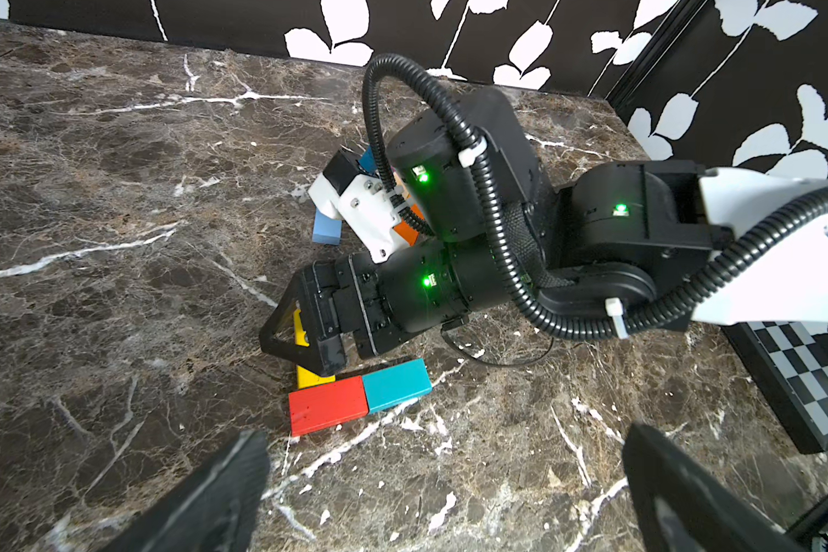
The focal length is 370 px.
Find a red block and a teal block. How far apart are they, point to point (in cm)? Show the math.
Red block: pixel (323, 406), depth ≈ 29.9 cm
Teal block: pixel (399, 383), depth ≈ 32.9 cm
Gap across the image ≈ 5.9 cm
Depth gap = 32.9 - 29.9 = 3.0 cm
Total distance = sqrt(gap across the image^2 + depth gap^2) = sqrt(5.9^2 + 3.0^2) = 6.6 cm
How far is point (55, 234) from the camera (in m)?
0.316
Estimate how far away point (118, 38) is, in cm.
46.1
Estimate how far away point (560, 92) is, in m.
0.844
